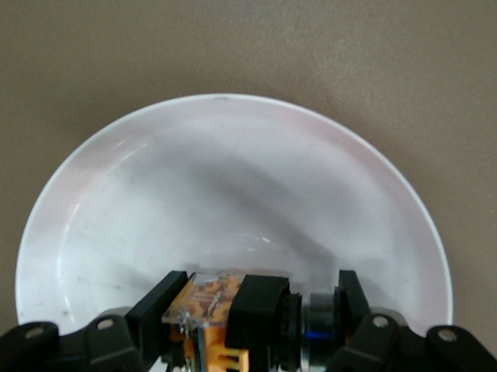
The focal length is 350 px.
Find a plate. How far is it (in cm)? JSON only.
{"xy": [228, 181], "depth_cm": 15.4}
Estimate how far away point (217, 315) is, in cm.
12.7
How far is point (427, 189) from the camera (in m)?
0.154
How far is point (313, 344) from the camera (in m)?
0.123
